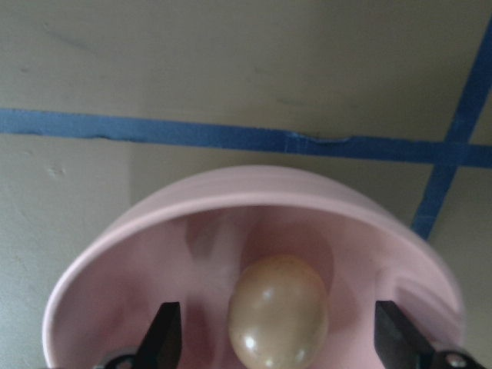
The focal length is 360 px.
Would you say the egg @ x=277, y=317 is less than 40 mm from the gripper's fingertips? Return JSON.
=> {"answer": true}
